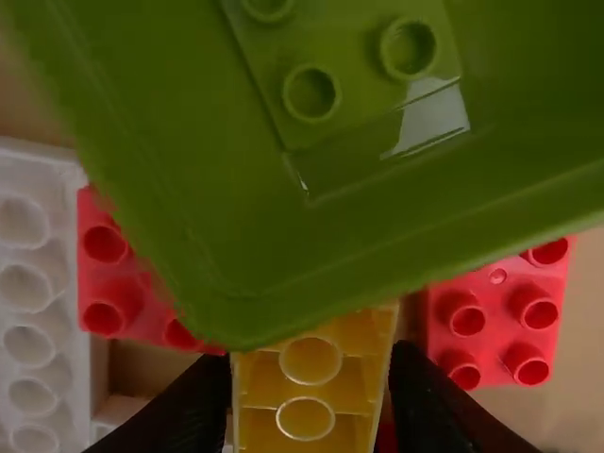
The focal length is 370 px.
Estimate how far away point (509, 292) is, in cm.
8.4
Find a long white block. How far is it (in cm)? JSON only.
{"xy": [33, 330], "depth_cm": 9.2}
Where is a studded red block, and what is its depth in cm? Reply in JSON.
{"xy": [495, 326], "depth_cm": 8.6}
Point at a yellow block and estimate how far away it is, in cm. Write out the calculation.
Position in the image: (309, 391)
Edges: (233, 377), (385, 377)
Size in the image = 385 − 233 = 152 px
True size ≈ 3.0 cm
Distance = focal length × true size / size in the image = 370 × 3.0 / 152 = 7.3 cm
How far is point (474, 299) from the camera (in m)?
0.084
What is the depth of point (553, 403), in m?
0.110
